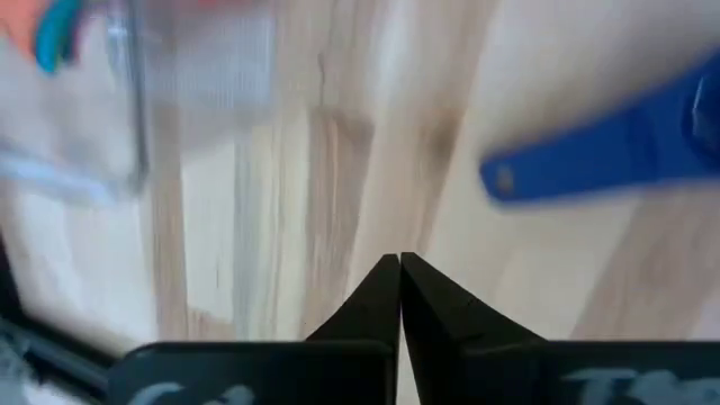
Please tell me the depth of the blue handle at column 608, row 152 as seen from the camera. Report lengths in m. Roughly is fine.

0.15

Work out whether the surface at column 271, row 223 or the surface at column 603, row 185 is the more distant one.

surface at column 271, row 223

The surface at column 613, row 331 and the blue handle at column 608, row 152: distance (m)? Roughly is fine.

0.10

What's the distance to the surface at column 35, row 236 from the camera position (m)? Roughly is fine.

0.34

